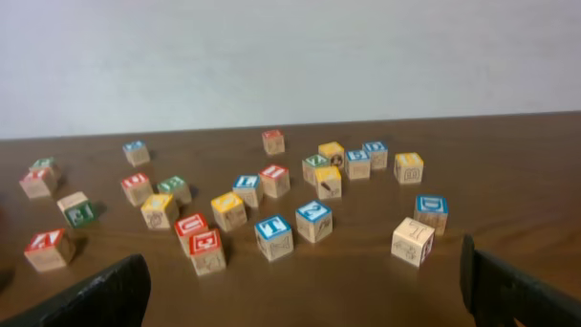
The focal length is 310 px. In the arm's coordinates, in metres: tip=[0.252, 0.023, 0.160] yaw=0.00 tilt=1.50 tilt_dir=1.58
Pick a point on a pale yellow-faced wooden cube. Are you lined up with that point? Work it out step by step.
Pale yellow-faced wooden cube: at (160, 208)
Spot straight below the gripper: below the picture
Gap right in the picture ≈ -0.183 m
Gap up in the picture ≈ 0.230 m
Picture right, in the arm's axes = (cos(yaw), sin(yaw)) = (cos(0.00), sin(0.00)) = (1.000, 0.000)
Picture up, in the arm's axes = (-sin(yaw), cos(yaw)) = (0.000, 1.000)
Move = gap right × picture right + gap up × picture up = -0.183 × (1.000, 0.000) + 0.230 × (0.000, 1.000) = (-0.183, 0.230) m
Target = tip + move = (0.252, 0.023) + (-0.183, 0.230) = (0.069, 0.253) m
Distance to move = √((-0.183)² + 0.230²) = 0.294 m
Lined up (within 0.02 m)? 0.294 ≥ 0.02, so no
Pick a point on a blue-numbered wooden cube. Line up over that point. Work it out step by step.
Blue-numbered wooden cube: at (312, 214)
Spot straight below the gripper: below the picture
Gap right in the picture ≈ -0.003 m
Gap up in the picture ≈ 0.204 m
Picture right, in the arm's axes = (cos(yaw), sin(yaw)) = (cos(0.00), sin(0.00)) = (1.000, 0.000)
Picture up, in the arm's axes = (-sin(yaw), cos(yaw)) = (0.000, 1.000)
Move = gap right × picture right + gap up × picture up = -0.003 × (1.000, 0.000) + 0.204 × (0.000, 1.000) = (-0.003, 0.204) m
Target = tip + move = (0.252, 0.023) + (-0.003, 0.204) = (0.249, 0.227) m
Distance to move = √((-0.003)² + 0.204²) = 0.204 m
Lined up to begin with (within 0.02 m)? 0.204 ≥ 0.02, so no
